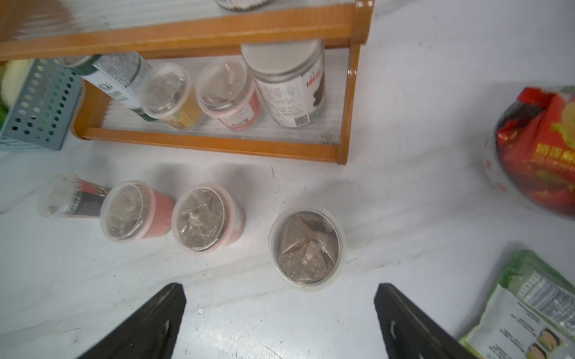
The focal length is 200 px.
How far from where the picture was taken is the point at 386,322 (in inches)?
3.36

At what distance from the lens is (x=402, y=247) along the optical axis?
231 millimetres

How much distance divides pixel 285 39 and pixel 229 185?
0.660 ft

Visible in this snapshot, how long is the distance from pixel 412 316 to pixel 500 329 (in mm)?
223

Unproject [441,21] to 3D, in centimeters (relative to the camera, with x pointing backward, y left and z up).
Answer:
(-28.8, -23.3, 21.2)

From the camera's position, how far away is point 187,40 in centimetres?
17.2

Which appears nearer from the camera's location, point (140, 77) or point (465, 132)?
point (465, 132)

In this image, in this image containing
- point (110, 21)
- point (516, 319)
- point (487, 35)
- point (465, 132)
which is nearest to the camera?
point (516, 319)

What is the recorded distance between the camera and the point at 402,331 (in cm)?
7.6

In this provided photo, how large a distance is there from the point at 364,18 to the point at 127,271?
412 millimetres

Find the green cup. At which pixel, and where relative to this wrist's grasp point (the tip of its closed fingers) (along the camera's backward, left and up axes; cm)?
(308, 250), offset (-10.0, -2.7, -1.4)

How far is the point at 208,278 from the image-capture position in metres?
0.28

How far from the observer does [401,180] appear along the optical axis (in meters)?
0.25

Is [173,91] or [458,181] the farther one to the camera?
[173,91]

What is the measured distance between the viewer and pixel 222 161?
1.046ft

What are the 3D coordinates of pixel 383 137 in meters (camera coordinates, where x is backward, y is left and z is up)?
(-0.267, -0.139, 0.052)

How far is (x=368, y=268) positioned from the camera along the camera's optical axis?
0.23 m

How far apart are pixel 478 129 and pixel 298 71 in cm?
23.2
